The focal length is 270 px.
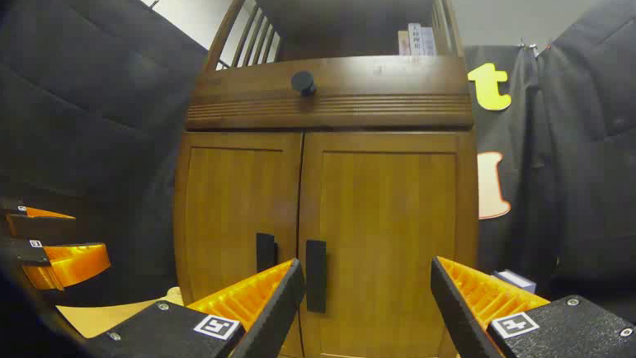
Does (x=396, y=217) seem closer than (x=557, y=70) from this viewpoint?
Yes

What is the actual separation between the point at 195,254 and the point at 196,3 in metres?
1.898

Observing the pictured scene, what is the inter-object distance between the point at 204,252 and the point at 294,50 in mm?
828

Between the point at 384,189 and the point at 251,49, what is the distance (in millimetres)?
631

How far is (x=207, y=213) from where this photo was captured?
1.516 ft

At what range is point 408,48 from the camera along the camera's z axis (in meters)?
0.609

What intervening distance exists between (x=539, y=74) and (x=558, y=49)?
0.566 feet

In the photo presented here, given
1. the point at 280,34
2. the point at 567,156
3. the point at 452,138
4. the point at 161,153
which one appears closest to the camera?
the point at 452,138

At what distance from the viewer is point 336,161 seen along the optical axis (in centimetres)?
40.7

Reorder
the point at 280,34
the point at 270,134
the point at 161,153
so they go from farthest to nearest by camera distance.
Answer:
the point at 161,153 → the point at 280,34 → the point at 270,134

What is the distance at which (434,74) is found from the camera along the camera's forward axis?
379mm

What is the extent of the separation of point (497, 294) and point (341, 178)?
1.062 feet

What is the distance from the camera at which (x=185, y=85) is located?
3.848 feet

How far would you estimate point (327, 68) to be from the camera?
433 mm

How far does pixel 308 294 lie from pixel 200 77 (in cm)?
52.8

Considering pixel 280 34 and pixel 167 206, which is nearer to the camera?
pixel 280 34

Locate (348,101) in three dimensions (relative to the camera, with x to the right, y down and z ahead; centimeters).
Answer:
(4.8, -14.4, 41.2)

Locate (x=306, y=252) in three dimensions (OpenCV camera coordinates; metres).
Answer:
(-0.021, 0.125, 0.385)

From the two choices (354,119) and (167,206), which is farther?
(167,206)

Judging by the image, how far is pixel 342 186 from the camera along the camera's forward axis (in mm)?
401

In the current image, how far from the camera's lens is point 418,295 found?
348 millimetres

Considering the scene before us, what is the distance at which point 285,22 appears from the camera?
2.593 ft

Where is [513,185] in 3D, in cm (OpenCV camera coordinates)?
(75.1, 5.6, 82.6)
